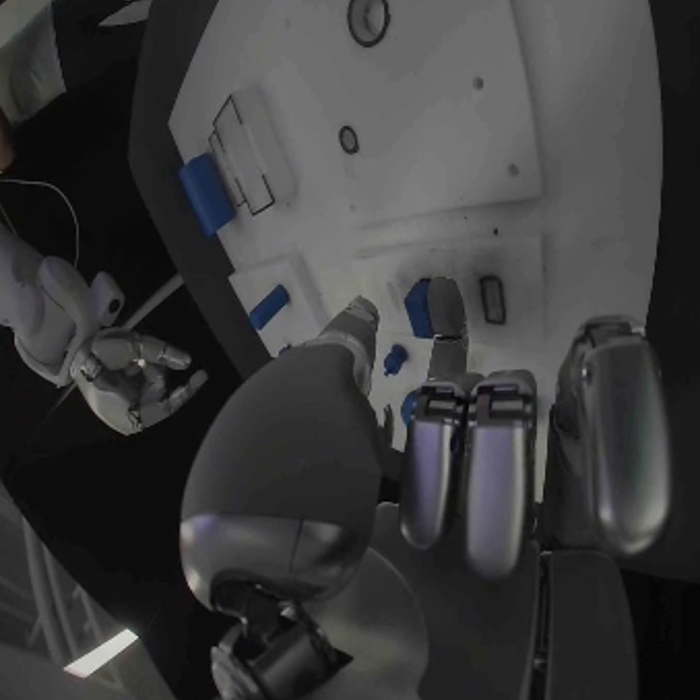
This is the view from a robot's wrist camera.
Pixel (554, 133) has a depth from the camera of three inches.
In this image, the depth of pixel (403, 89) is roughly four inches.
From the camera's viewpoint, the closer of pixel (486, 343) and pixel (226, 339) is pixel (486, 343).
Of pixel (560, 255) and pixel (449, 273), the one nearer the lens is pixel (560, 255).
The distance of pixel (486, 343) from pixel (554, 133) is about four inches.
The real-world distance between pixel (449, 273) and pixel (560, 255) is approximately two inches.
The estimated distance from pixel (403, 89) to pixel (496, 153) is two inches.
